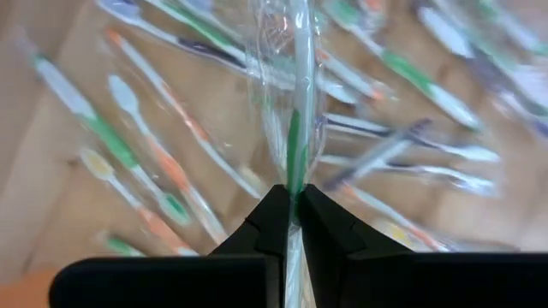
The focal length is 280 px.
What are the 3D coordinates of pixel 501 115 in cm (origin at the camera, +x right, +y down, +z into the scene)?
(21.5, -3.6, 25.9)

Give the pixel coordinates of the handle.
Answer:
(294, 174)

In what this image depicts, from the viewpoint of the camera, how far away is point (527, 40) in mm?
252

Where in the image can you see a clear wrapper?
(294, 128)

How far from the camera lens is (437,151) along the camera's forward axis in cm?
25.6

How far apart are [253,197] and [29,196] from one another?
7.33 inches

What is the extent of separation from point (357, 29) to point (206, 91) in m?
0.140

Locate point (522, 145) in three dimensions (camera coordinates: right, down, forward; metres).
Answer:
(0.239, -0.007, 0.264)

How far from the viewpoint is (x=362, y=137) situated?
0.815 feet

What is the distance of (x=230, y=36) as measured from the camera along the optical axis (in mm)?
230

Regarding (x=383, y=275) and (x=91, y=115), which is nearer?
(x=383, y=275)

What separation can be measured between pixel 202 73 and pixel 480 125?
0.256m

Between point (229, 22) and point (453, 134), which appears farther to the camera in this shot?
point (453, 134)

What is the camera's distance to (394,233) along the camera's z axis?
0.257 meters

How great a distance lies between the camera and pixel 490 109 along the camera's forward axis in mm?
258

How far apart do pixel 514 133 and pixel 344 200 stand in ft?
0.576

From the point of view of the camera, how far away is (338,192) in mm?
252

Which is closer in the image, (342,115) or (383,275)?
(383,275)

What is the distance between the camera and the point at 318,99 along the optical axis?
24.2 centimetres
